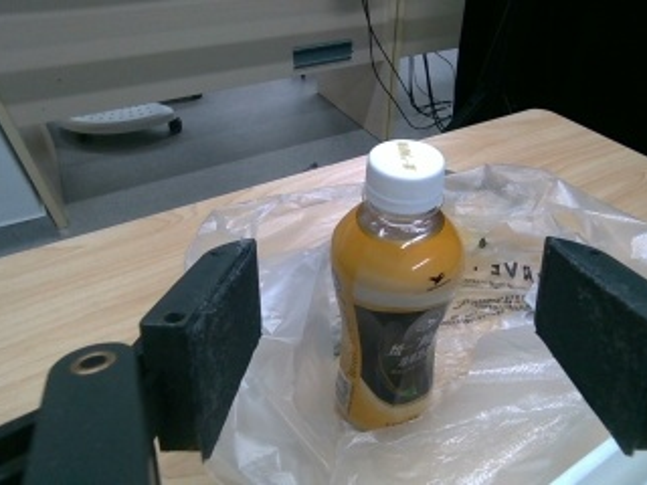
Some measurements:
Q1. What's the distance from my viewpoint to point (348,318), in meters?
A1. 0.200 m

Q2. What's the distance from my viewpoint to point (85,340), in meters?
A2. 0.310 m

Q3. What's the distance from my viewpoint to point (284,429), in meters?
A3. 0.177 m

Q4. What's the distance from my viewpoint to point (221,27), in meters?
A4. 1.275 m

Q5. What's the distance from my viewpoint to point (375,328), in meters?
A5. 0.190 m

